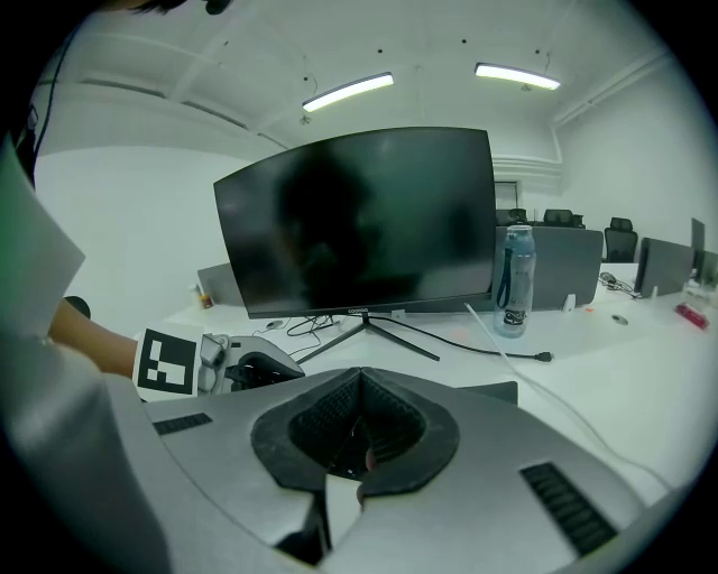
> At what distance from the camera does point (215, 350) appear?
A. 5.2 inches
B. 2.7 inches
A.
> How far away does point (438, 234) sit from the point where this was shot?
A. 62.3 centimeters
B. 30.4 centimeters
B.
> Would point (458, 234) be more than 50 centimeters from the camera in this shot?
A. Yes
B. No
B.
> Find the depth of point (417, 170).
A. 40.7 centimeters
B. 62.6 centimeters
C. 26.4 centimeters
C.
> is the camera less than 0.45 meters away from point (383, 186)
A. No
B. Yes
B.
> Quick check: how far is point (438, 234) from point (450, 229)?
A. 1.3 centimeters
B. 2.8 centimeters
B.
